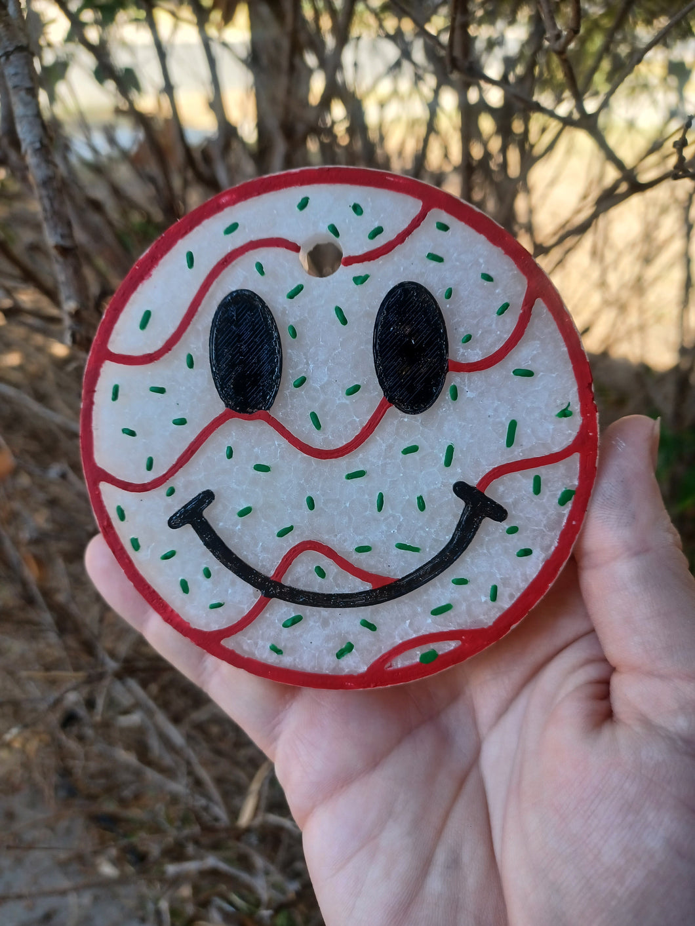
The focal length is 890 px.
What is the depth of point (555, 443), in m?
0.15
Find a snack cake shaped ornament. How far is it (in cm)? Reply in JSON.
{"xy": [337, 427], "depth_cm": 16.2}
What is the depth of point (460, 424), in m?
0.16
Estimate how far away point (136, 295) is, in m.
0.16
